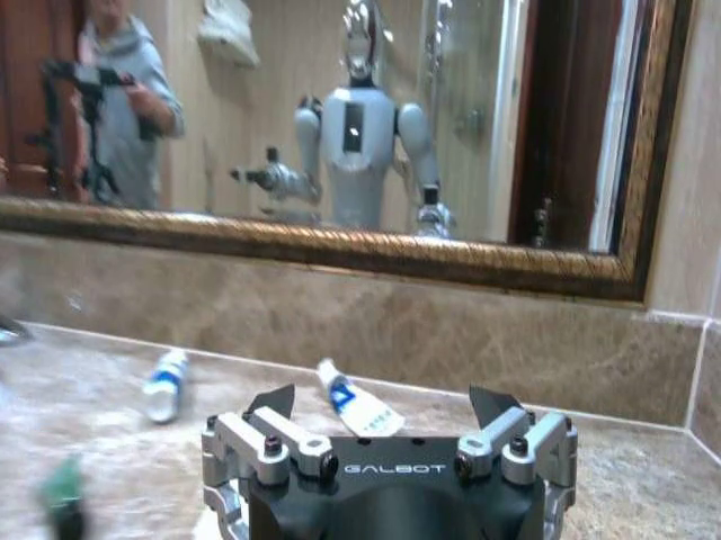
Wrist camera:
Q1. Between the green tube at (62, 491) and the spot at (653, 178), which is at greater depth?
A1. The spot at (653, 178).

Q2. Between the spot at (89, 405) and the spot at (149, 360), which is at greater depth?
A2. The spot at (149, 360).

Q3. Between the spot at (567, 217) and the spot at (297, 65), which is at greater depth?
A3. The spot at (297, 65).

